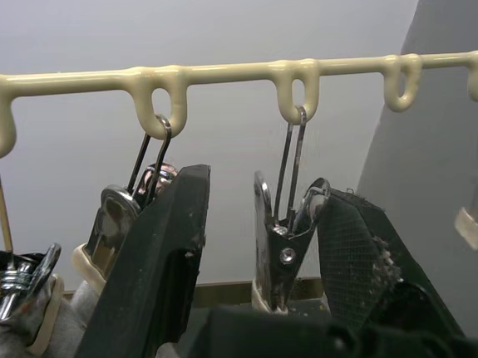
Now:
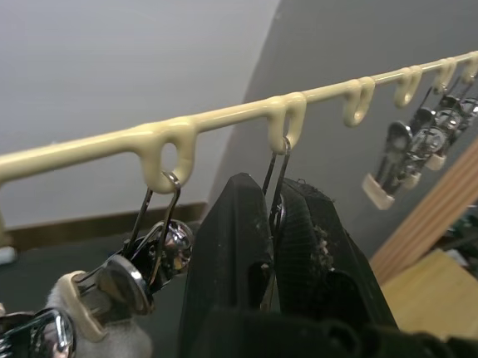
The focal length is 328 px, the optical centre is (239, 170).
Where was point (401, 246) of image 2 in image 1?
out of view
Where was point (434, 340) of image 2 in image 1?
on the gripper
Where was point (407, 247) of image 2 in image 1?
out of view
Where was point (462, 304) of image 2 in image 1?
out of view
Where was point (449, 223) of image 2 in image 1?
out of view
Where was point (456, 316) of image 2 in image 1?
out of view
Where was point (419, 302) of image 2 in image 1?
out of view
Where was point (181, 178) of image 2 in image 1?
moved
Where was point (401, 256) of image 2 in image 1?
out of view
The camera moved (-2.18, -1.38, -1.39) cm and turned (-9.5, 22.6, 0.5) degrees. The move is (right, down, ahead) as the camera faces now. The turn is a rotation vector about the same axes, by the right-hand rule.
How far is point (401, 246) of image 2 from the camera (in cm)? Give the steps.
Same point in image 1: out of view, so can't triangulate
Depth by eye ≈ 53.3 cm
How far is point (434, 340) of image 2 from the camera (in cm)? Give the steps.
Same point in image 1: it moves with the camera, so can't triangulate
Depth by eye ≈ 5.3 cm
